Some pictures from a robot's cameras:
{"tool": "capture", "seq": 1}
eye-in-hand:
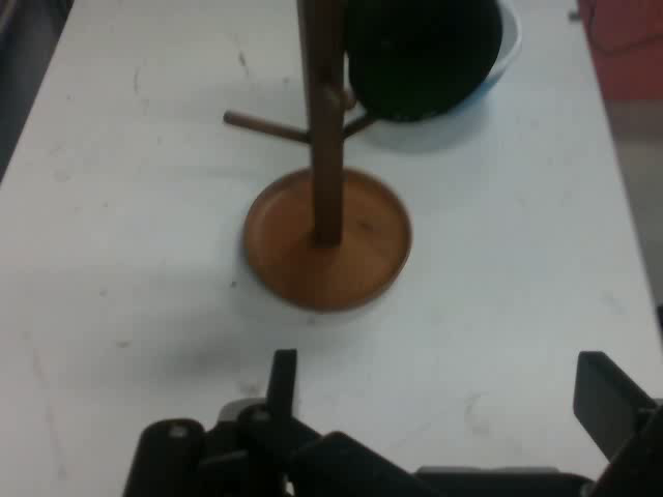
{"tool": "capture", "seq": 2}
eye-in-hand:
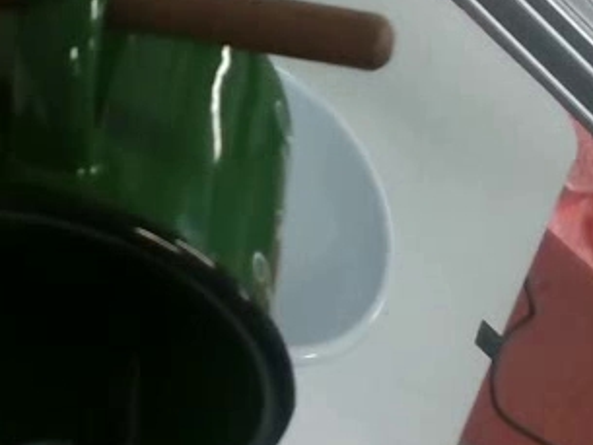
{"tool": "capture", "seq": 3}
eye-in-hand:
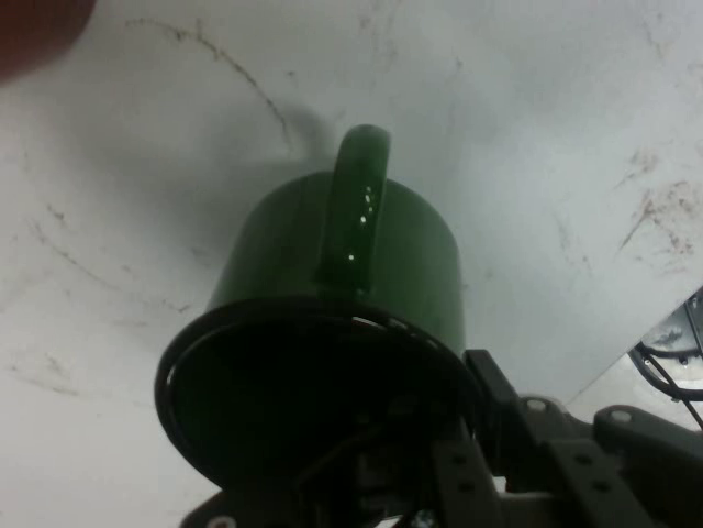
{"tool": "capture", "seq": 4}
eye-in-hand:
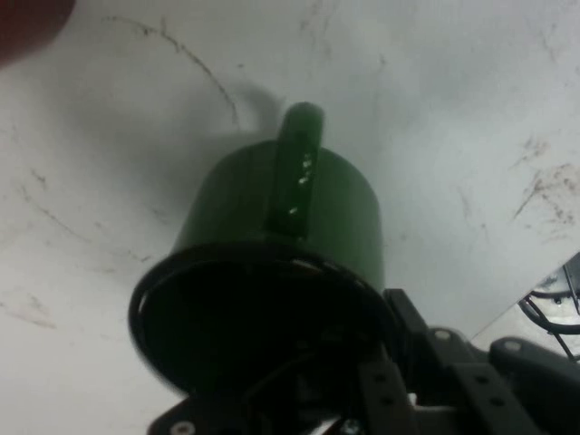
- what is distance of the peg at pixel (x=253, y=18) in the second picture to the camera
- 7.2 inches.
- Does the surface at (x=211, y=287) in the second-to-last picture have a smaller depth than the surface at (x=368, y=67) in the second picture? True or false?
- False.
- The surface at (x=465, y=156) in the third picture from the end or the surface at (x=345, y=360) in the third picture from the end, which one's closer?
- The surface at (x=345, y=360) in the third picture from the end.
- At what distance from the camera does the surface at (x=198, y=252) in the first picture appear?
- 22.1 inches.
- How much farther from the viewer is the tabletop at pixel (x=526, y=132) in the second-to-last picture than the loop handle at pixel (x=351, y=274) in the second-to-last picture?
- 3.5 inches.
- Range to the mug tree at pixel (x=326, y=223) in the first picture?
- 20.7 inches.
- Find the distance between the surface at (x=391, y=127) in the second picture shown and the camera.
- 26.2 inches.
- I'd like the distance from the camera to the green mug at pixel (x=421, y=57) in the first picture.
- 14.6 inches.
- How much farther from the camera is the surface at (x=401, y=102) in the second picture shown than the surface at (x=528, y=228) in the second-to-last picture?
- 17.2 inches.
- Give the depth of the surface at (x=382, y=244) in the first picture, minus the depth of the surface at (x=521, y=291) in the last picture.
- 11.6 inches.
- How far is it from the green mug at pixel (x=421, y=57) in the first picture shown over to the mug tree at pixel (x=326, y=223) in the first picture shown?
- 7.4 inches.
